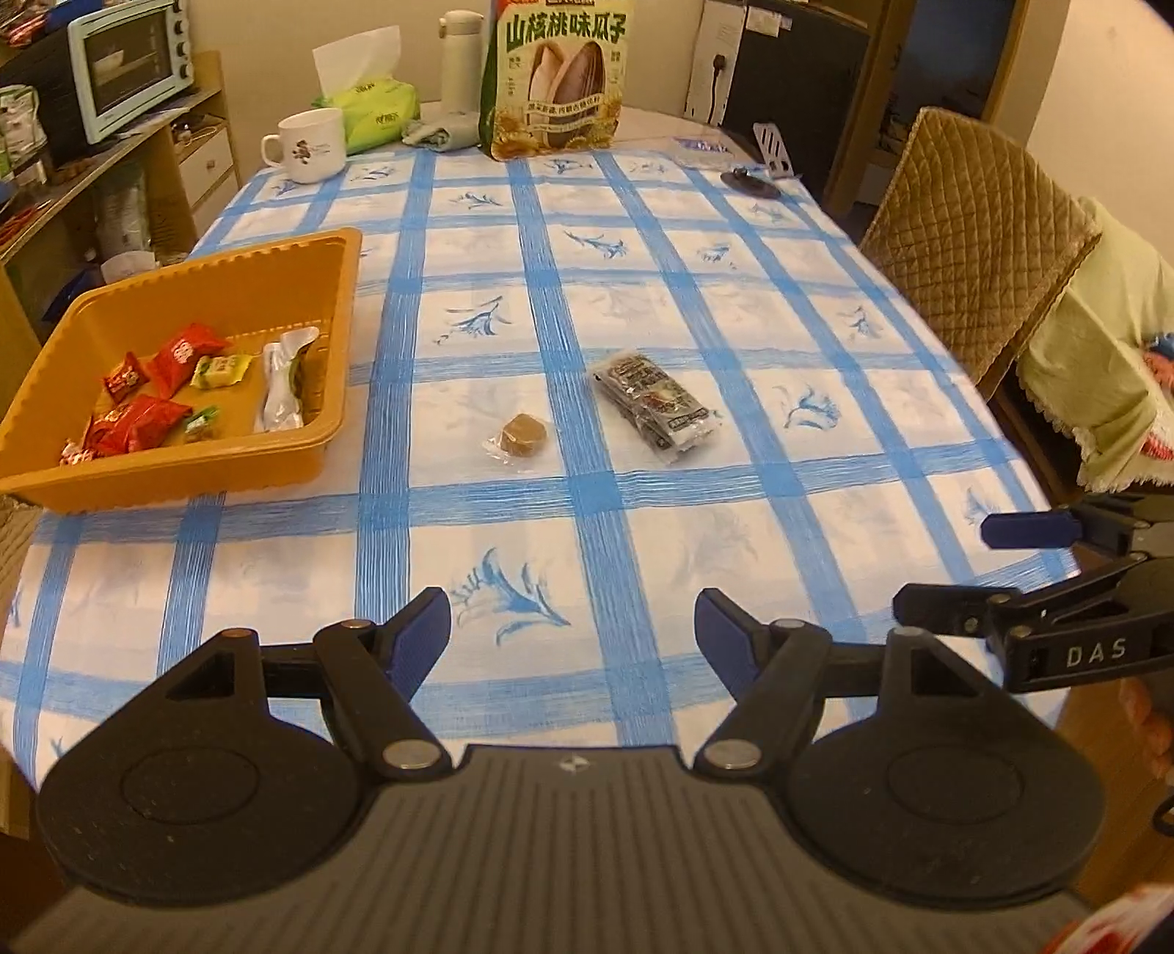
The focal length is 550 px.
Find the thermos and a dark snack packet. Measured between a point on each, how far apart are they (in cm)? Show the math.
Thermos: pixel (461, 62), depth ≈ 67.9 cm
Dark snack packet: pixel (652, 405), depth ≈ 33.0 cm
Offset across the image ≈ 63.7 cm
Depth offset = 67.9 - 33.0 = 34.9 cm
Total distance = √(offset across the image² + depth offset²) = √(63.7² + 34.9²) = 72.6 cm
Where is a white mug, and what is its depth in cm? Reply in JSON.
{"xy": [309, 145], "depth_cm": 52.0}
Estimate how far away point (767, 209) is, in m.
0.609
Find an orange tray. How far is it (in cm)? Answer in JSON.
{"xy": [333, 353], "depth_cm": 27.1}
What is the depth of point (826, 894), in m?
0.035
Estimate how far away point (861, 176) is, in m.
2.357
